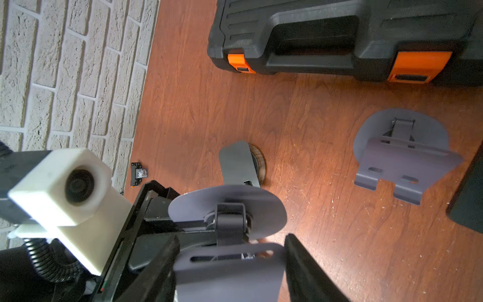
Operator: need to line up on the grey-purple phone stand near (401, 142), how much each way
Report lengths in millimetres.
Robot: right: 146 and up: 26
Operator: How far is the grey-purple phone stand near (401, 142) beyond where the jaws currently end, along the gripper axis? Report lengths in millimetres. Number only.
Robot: 73
